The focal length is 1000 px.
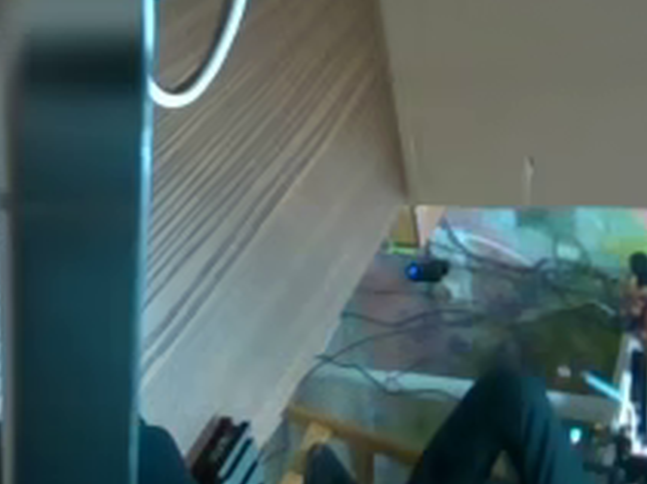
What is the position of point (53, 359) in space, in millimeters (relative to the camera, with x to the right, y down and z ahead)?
(-17, 7, 61)

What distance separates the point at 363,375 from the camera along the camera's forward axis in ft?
7.551

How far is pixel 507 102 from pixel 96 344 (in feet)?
2.912

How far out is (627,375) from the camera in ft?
7.362

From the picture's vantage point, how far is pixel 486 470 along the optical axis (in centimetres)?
183.0

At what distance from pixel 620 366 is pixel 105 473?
230.1cm

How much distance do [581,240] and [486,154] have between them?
158.9 cm

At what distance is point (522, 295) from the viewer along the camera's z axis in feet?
8.088

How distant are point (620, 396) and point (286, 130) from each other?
1602 millimetres

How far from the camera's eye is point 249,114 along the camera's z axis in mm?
680

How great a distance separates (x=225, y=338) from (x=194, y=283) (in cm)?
5.6

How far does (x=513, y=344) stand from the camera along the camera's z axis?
2.387 m

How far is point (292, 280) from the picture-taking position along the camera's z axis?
756 millimetres

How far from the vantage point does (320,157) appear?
0.793 meters

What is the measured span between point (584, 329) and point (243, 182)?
1814mm

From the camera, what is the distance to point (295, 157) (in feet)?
2.465

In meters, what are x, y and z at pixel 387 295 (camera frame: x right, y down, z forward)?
(0.140, 0.123, 2.508)

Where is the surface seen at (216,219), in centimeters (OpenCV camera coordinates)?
(-6.9, -1.5, 64.7)
